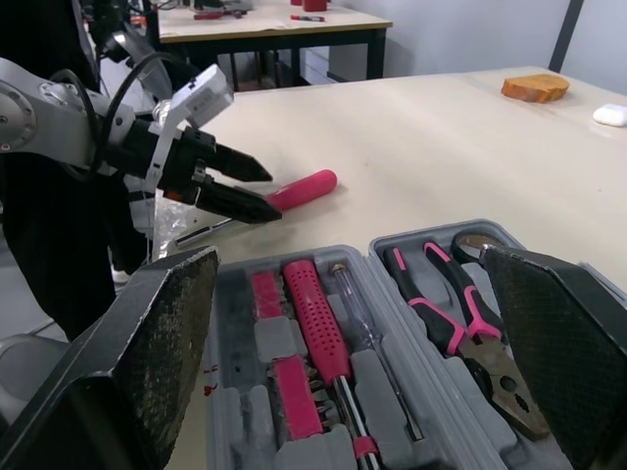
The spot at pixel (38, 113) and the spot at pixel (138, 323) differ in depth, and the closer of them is the spot at pixel (138, 323).
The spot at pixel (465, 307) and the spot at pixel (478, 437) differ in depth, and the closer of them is the spot at pixel (478, 437).
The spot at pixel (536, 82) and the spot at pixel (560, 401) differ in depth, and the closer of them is the spot at pixel (560, 401).
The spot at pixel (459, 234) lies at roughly 30.4 cm from the camera.
